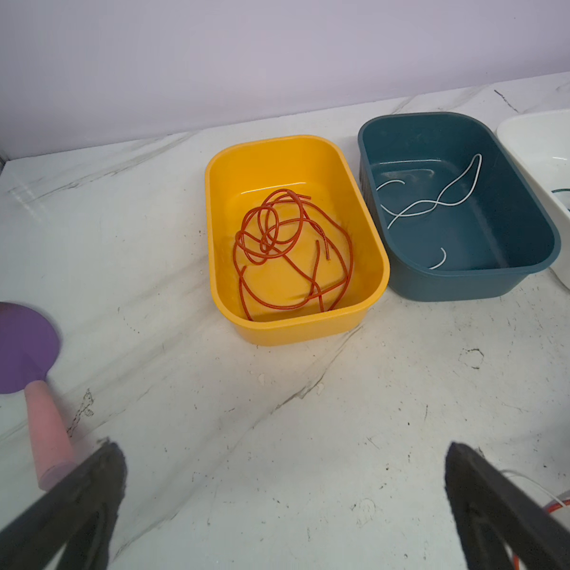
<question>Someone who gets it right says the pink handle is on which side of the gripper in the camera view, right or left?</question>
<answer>Left.</answer>
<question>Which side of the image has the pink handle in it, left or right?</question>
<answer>Left.</answer>
